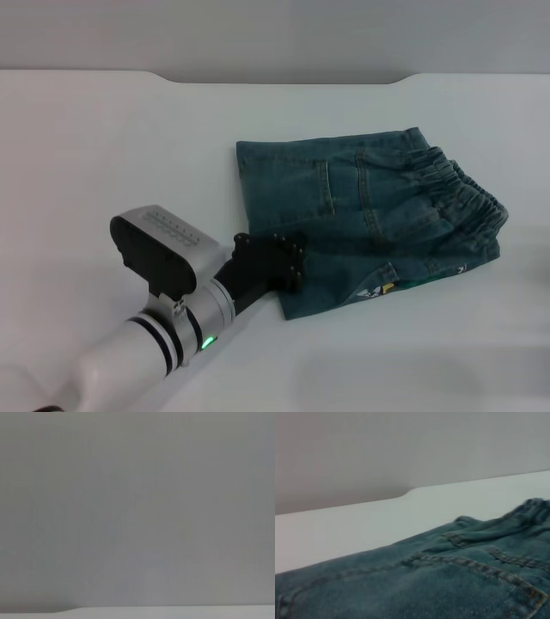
[request] Quick one: depth of the spot at x=355, y=427 (centimetres)?
[reply] 42.7 cm.
[request] Camera distance of the spot at x=480, y=465 (centimetres)?
[reply] 58.2 cm.
[request] What's the z-distance of the spot at x=322, y=508 from the camera (centimetres)?
[reply] 42.5 cm.
[request] For my depth test, please say which of the spot at x=279, y=416 and the spot at x=485, y=474 is the farther object.
[reply] The spot at x=485, y=474.
[request] the spot at x=512, y=464 further than 100 cm from cam
[reply] No.
